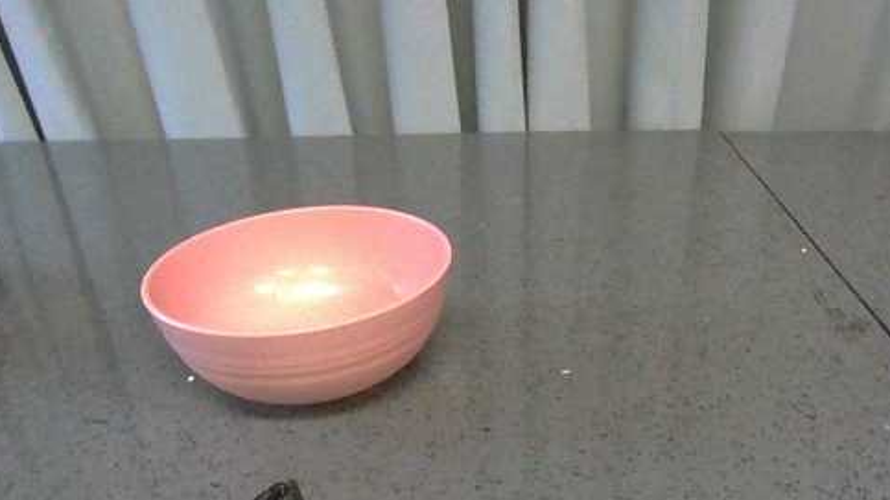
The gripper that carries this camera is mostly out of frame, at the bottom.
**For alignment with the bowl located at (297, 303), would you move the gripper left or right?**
left

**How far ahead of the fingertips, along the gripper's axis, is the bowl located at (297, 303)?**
about 269 millimetres

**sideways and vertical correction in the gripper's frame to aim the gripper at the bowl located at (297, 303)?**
left: 128 millimetres, down: 113 millimetres

